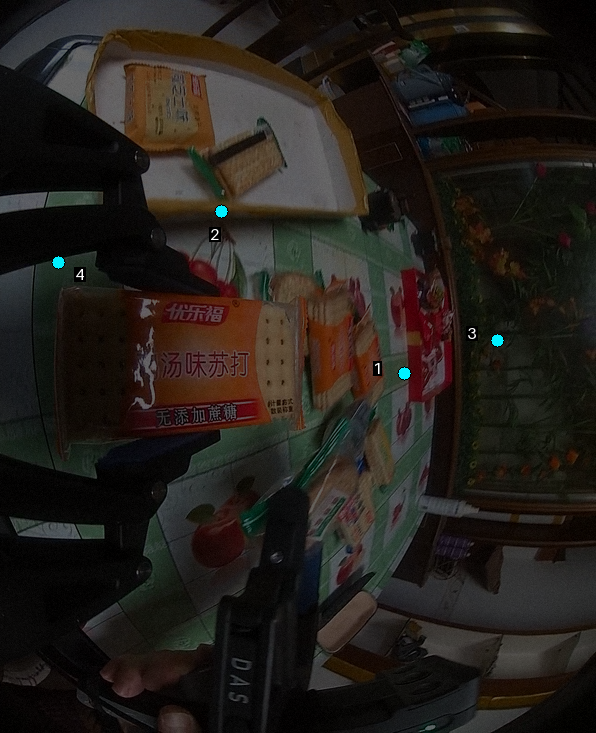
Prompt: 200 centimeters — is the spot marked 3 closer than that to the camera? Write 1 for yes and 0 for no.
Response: 1

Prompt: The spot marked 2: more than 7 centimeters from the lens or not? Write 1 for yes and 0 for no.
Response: 1

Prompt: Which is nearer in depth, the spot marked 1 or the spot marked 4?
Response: The spot marked 4.

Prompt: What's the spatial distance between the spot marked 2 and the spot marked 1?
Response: ~44.7 centimeters.

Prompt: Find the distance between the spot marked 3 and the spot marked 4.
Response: ~151.1 centimeters.

